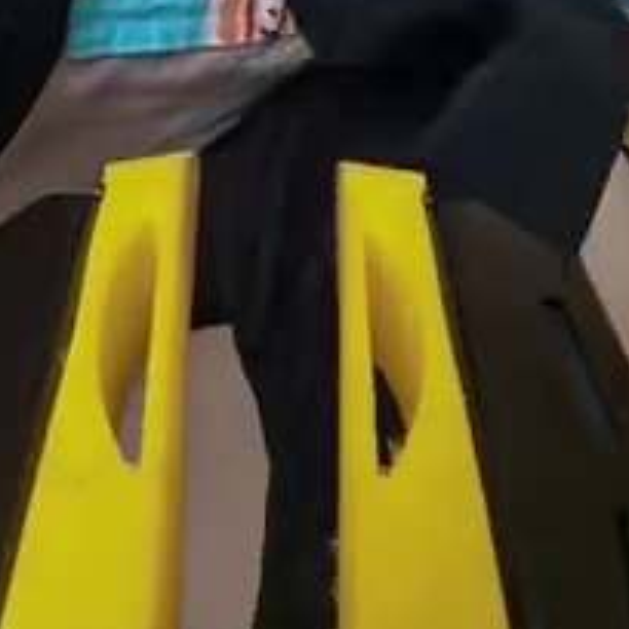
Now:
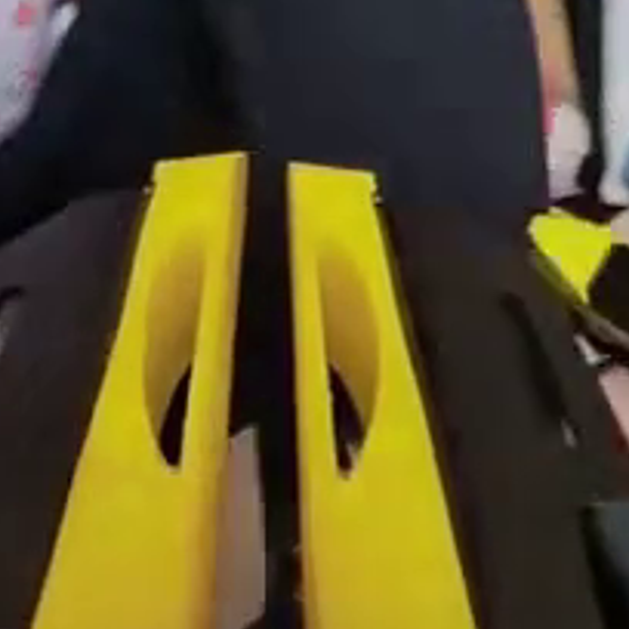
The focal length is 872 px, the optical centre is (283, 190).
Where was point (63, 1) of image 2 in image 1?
out of view
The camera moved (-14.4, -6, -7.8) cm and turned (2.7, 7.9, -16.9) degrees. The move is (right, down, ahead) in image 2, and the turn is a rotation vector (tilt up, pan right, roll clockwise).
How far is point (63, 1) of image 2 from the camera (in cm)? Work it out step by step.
In image 1: out of view, so can't triangulate
Depth ~ 26.1 cm
